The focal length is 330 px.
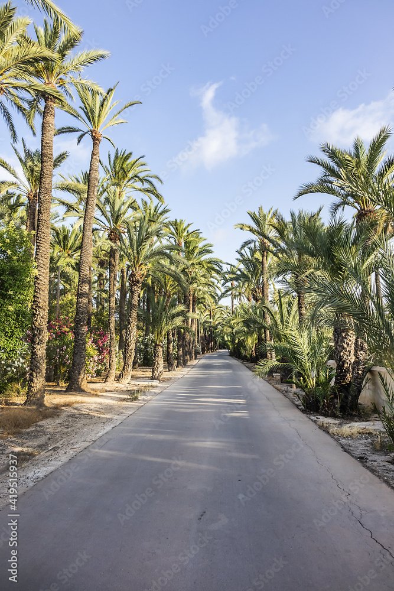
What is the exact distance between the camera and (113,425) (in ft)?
25.9

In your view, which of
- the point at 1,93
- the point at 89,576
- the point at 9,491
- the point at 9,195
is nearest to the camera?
the point at 89,576

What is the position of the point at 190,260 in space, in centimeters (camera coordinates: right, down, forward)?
(-54, -286, 2742)

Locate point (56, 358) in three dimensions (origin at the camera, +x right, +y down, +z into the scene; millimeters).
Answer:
(-5913, 2646, 13914)

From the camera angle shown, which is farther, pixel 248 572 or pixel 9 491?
pixel 9 491

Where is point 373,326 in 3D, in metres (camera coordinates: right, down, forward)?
(3.26, 0.57, 6.11)

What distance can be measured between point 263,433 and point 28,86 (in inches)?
426

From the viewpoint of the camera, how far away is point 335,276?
9.16 metres

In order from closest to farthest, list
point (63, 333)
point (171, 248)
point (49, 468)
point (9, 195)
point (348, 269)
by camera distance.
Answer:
point (49, 468) < point (348, 269) < point (63, 333) < point (171, 248) < point (9, 195)

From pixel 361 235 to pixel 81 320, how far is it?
32.3ft

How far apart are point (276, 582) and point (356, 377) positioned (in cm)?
776

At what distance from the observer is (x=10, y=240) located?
9172 mm

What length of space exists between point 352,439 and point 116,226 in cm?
1359

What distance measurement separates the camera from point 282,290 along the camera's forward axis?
13.6 metres

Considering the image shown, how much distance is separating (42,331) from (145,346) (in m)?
17.2

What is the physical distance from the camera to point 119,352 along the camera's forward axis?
1972cm

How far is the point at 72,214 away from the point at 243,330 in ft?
65.2

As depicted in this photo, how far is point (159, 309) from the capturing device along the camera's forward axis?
59.5 feet

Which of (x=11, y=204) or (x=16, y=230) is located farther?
(x=11, y=204)

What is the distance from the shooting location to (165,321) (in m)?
18.0

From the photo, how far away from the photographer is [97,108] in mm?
13664

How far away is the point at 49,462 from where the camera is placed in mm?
5473

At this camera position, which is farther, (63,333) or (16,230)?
(63,333)
